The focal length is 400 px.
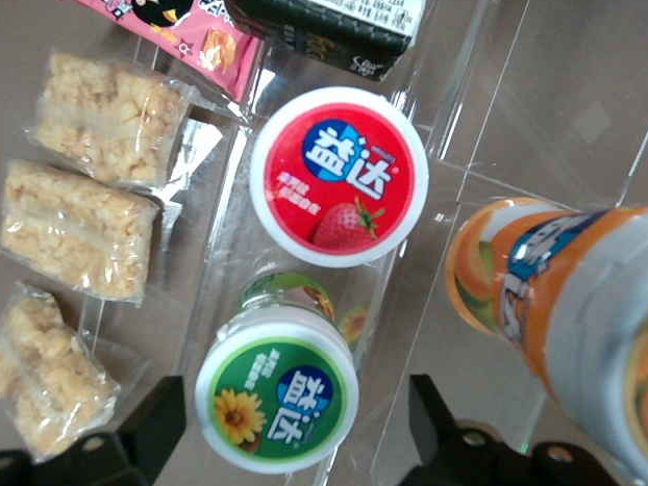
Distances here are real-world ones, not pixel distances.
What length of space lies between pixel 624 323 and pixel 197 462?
0.336m

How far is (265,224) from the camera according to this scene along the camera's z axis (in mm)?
124

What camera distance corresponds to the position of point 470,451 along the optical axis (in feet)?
0.301

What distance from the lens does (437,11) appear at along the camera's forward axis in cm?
27.4

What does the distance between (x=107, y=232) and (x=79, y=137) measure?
62 mm

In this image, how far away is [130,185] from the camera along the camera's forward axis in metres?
0.241

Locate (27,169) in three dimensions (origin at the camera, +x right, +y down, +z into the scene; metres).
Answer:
(-0.191, -0.048, 0.257)

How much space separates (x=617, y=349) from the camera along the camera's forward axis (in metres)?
0.067

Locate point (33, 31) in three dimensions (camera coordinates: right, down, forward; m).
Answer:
(-0.194, -0.142, 0.267)

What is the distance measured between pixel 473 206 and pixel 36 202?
0.974 feet

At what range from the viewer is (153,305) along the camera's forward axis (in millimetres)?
296

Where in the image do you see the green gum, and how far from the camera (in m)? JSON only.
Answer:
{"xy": [276, 401], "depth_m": 0.131}

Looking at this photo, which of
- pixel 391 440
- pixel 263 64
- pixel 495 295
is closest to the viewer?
pixel 495 295

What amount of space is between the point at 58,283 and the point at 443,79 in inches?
12.36

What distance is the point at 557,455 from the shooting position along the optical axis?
0.089m

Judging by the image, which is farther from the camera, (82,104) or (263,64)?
(263,64)

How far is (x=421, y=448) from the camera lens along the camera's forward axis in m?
0.120

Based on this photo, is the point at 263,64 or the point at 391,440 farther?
the point at 391,440
